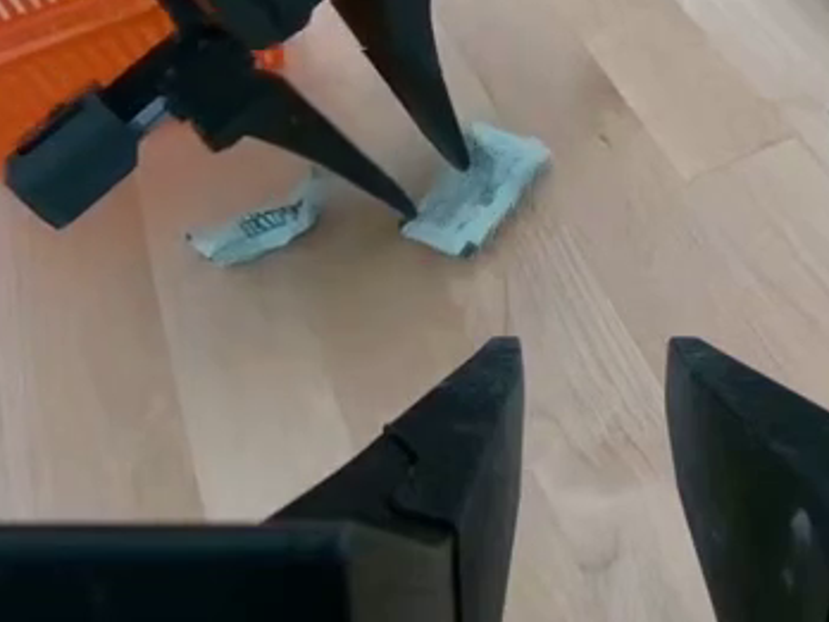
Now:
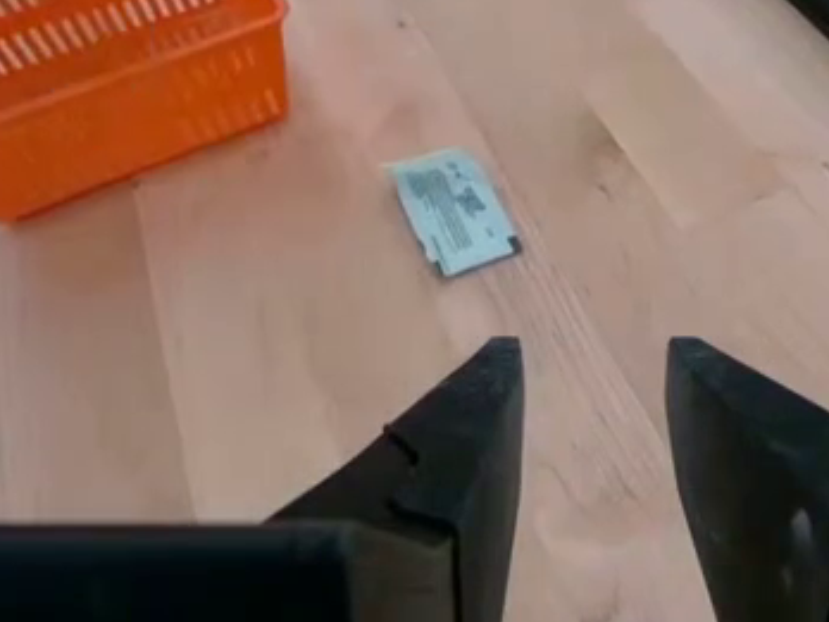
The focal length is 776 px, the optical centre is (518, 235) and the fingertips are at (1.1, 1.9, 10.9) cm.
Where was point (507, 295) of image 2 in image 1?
[508, 249]
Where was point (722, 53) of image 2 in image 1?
[728, 0]
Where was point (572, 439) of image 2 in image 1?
[573, 388]
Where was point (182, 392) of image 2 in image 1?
[180, 348]
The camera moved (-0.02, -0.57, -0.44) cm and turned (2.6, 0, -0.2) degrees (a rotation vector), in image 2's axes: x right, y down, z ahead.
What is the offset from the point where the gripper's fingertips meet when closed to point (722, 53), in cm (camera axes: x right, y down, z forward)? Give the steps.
Match in image 1: (728, 0)
Lens distortion: small, but the point shifts too little to triangulate reliably
Depth by eye ≈ 34.3 cm
Right of the camera = (x - centre x) * depth / focal length = (722 - 518) * 34.3 / 776 = 9.0 cm
Down from the camera = (y - centre y) * depth / focal length = (53 - 235) * 34.3 / 776 = -8.0 cm
From the fingertips = (right, down, depth) - fingertips = (9.0, -8.0, 34.3) - (1.1, 1.9, 10.9) = (7.9, -9.9, 23.4) cm
Would closing now pinch that exact spot? no
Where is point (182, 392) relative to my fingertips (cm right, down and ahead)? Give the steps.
Match in image 1: (180, 348)
Lens distortion: small
Without the rotation = (180, 348) rotated by (-2.6, 0, 0.2) degrees = (177, 383)
Disparity in y = 383 - 392 = -9 px, too small to triangulate
Depth by eye ≈ 26.0 cm
Right of the camera = (x - centre x) * depth / focal length = (182 - 518) * 26.0 / 776 = -11.3 cm
Down from the camera = (y - centre y) * depth / focal length = (392 - 235) * 26.0 / 776 = 5.3 cm
From the fingertips = (right, down, depth) - fingertips = (-11.3, 5.3, 26.0) - (1.1, 1.9, 10.9) = (-12.4, 3.4, 15.1) cm
Would closing now pinch that exact spot? no
